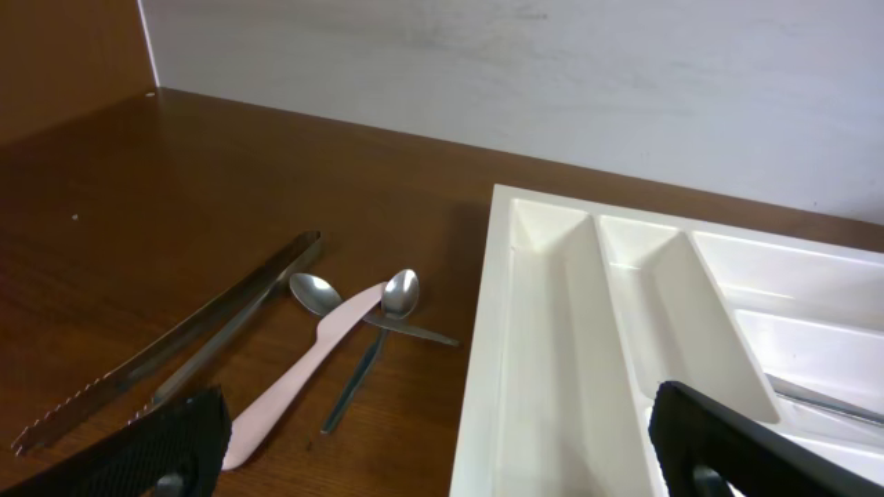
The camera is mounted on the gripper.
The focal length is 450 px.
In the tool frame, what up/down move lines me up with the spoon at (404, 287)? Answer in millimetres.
Down 98 mm.
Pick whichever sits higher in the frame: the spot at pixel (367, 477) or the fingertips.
The fingertips.
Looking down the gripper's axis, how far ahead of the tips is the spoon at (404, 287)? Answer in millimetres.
Roughly 213 mm.
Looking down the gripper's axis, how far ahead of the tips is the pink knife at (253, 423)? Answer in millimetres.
Roughly 111 mm.
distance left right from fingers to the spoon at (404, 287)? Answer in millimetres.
Left 29 mm.
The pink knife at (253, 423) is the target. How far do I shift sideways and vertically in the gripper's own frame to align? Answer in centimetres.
Left 10.6 cm, down 12.5 cm.
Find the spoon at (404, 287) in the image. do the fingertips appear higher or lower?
Lower.
